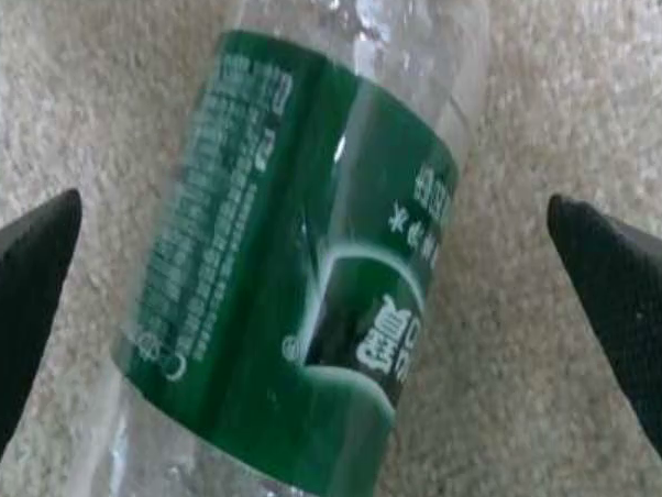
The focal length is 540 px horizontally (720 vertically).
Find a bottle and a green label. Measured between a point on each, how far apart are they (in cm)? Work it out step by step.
Bottle: at (243, 402), depth ≈ 9.2 cm
Green label: at (273, 331), depth ≈ 9.2 cm
Offset in the image plane ≈ 1.1 cm
Depth offset = 9.2 - 9.2 = 0.0 cm
Total distance = √(offset in the image plane² + depth offset²) = √(1.1² + 0.0²) = 1.1 cm
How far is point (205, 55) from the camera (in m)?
0.164
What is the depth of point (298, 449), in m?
0.092
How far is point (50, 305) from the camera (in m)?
0.107
